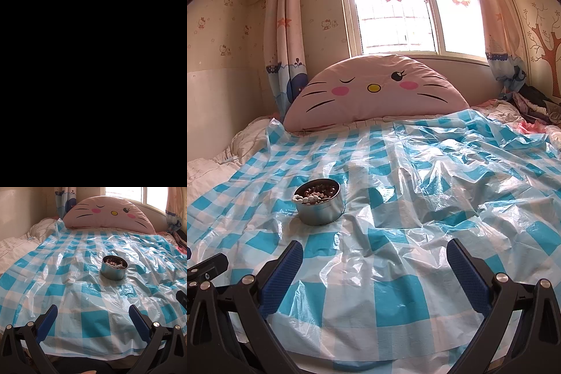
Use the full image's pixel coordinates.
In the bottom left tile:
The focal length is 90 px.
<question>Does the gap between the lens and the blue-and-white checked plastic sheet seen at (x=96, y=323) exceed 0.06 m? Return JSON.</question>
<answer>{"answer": true}</answer>
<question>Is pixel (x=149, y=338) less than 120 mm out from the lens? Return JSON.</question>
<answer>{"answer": true}</answer>
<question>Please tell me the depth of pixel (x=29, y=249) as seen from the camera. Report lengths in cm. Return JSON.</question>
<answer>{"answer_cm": 35.6}</answer>
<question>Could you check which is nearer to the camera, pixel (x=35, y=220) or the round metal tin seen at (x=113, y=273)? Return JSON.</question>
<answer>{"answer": "round metal tin seen at (x=113, y=273)"}</answer>
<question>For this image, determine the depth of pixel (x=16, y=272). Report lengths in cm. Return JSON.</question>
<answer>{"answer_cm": 22.3}</answer>
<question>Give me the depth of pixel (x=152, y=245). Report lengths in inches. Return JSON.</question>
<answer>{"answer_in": 23.2}</answer>
